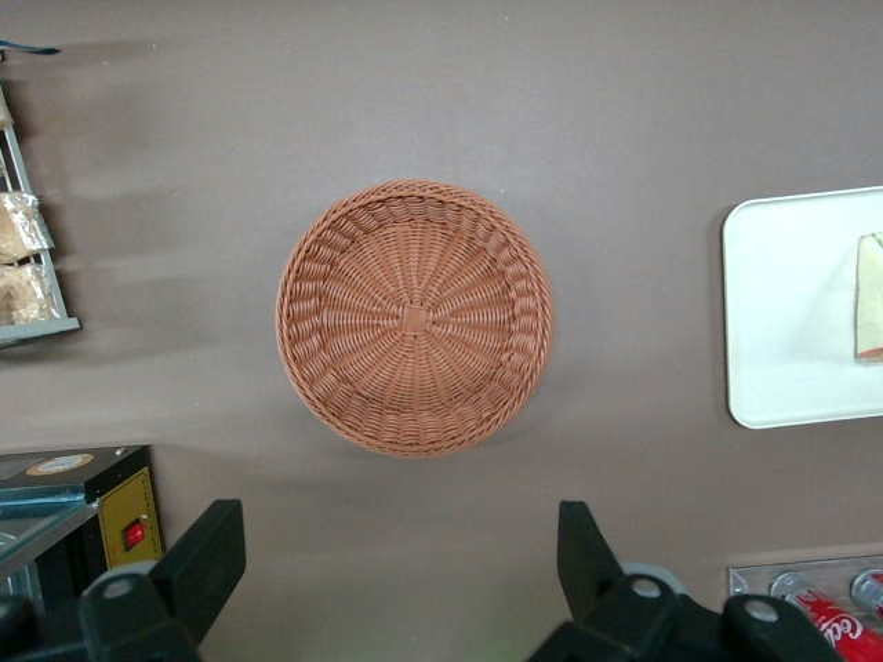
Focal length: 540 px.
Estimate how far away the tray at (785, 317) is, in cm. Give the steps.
Actual size ≈ 26.5 cm
Opposite edges: (801, 195), (808, 423)
Size in the image = sqrt((808 - 801)^2 + (423 - 195)^2) = 228 px
Distance = focal length * actual size / size in the image = 540 * 26.5 / 228 = 62.8 cm
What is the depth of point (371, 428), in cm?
59.9
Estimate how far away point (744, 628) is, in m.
0.091
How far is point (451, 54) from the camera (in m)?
0.580
